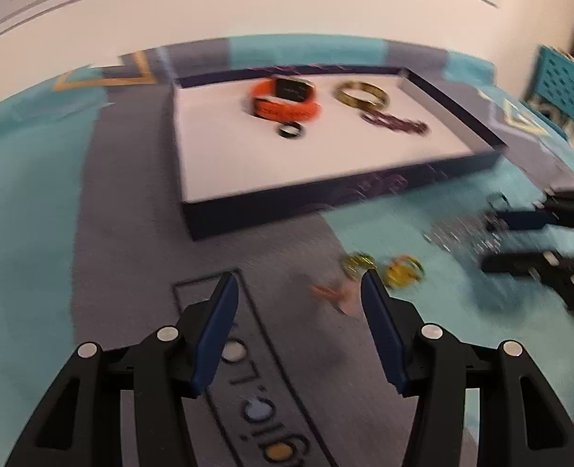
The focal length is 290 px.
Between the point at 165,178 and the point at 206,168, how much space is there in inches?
1.25

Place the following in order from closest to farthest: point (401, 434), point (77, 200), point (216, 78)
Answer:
point (401, 434) < point (77, 200) < point (216, 78)

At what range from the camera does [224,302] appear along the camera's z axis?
104 mm

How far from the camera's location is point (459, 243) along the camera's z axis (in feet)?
0.587

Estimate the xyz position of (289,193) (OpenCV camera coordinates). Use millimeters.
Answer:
(1, -23, 162)

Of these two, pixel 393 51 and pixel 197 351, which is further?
pixel 393 51

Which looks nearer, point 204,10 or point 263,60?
point 204,10

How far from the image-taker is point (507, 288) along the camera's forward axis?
0.156m

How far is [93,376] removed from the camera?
2.29 inches

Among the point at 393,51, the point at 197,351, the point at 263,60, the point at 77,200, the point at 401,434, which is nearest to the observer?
the point at 197,351

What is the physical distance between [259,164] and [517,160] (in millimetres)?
306

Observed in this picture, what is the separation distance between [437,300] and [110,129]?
1.022ft

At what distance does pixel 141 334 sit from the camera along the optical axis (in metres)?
0.128

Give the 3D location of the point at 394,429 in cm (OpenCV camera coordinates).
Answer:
(4.9, 9.5, 10.7)

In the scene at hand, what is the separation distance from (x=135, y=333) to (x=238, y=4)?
37.4 centimetres

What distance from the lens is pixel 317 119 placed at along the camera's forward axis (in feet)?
0.850

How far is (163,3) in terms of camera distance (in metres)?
0.243

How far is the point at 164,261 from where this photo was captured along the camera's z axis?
6.14 inches

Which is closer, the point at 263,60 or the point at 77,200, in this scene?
the point at 77,200

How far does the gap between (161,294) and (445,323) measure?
15.9 cm

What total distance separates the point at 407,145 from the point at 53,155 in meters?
0.352

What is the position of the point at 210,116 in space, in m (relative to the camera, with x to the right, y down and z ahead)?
(-0.074, -0.110, 0.251)

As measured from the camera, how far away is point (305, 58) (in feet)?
1.145
